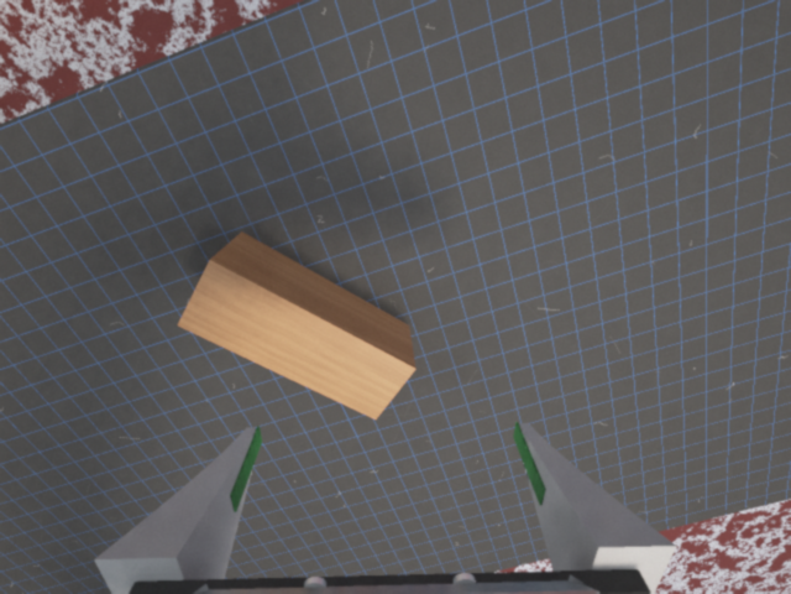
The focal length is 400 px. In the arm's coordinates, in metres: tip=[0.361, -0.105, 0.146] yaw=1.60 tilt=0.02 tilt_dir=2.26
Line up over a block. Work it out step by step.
Block: pixel (300, 326)
Spot straight below the gripper: (383, 285)
Error right in the picture ≈ -0.050 m
Error up in the picture ≈ -0.002 m
Picture right, in the arm's axes = (cos(yaw), sin(yaw)) = (cos(1.60), sin(1.60)) = (-0.029, 1.000)
Picture up, in the arm's axes = (-sin(yaw), cos(yaw)) = (-1.000, -0.029)
Move = error right × picture right + error up × picture up = -0.050 × (-0.029, 1.000) + (-0.002) × (-1.000, -0.029) = (0.003, -0.050) m
Goal = tip + move = (0.361, -0.105) + (0.003, -0.050) = (0.364, -0.155) m
Distance to move = √(0.003² + (-0.050)²) = 0.050 m
Already lined up (within 0.02 m)? 0.050 ≥ 0.02, so no
